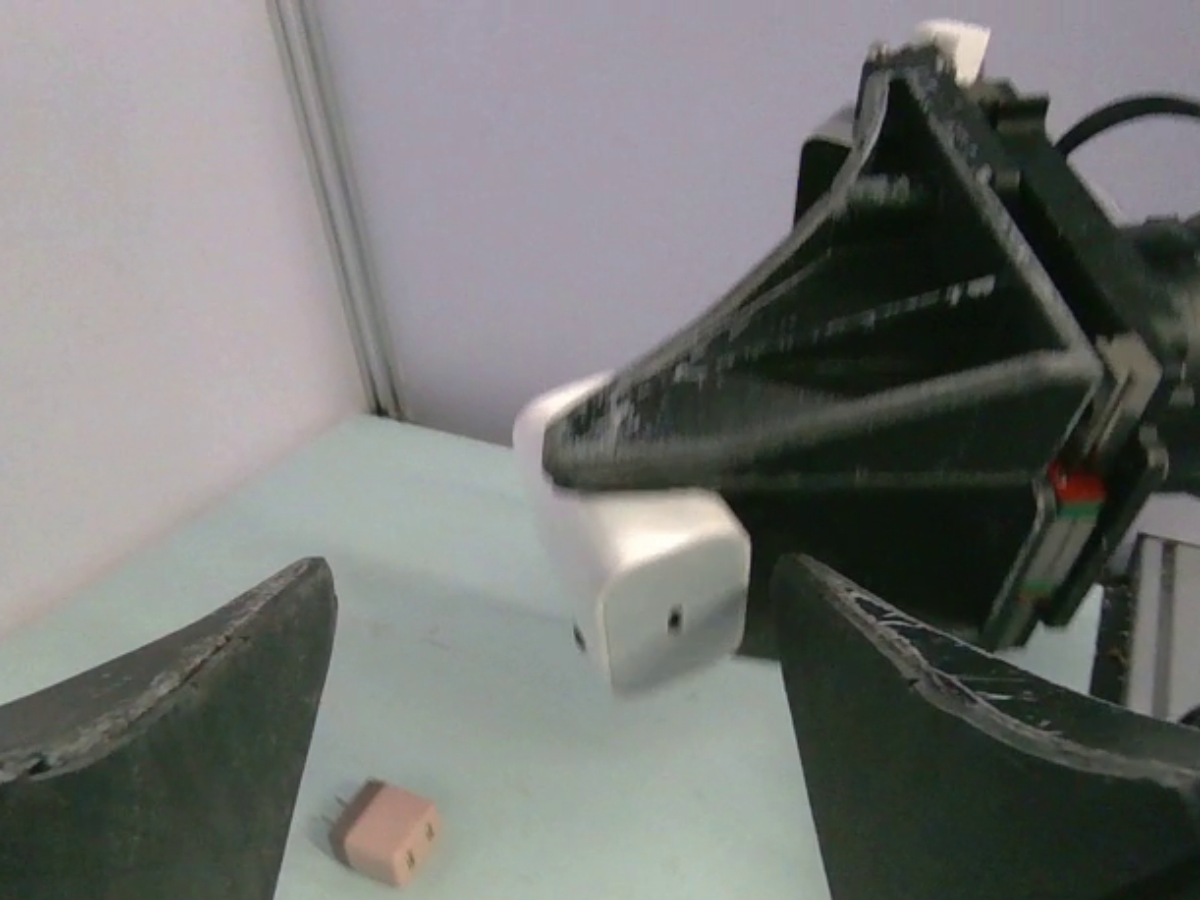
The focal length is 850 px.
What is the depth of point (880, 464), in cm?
13.0
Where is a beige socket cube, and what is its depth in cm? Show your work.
Location: (385, 834)
Opposite edges: (344, 811), (428, 853)
Size in the image = sqrt((428 - 344)^2 + (853 - 811)^2) = 94 px
Real size: about 5.1 cm
Depth = focal length * real size / size in the image = 850 * 5.1 / 94 = 46.1 cm
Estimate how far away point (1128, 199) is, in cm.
50.9
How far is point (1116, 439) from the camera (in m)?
0.13
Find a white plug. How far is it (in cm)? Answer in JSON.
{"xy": [651, 551], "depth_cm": 13.4}
